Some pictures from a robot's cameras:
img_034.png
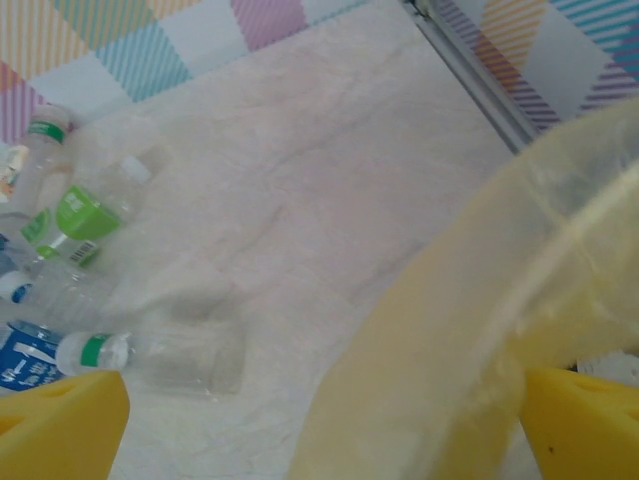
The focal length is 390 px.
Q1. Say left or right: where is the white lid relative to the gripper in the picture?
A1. Left.

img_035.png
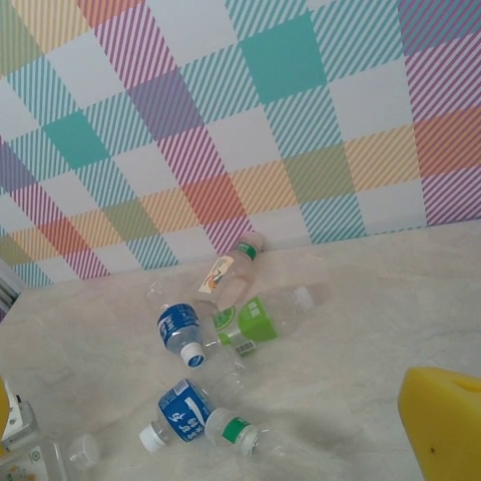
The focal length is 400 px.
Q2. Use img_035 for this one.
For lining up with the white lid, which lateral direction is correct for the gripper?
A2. Left.

